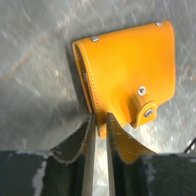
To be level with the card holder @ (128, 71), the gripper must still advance 3.0 centimeters.
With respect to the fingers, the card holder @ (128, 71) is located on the right.
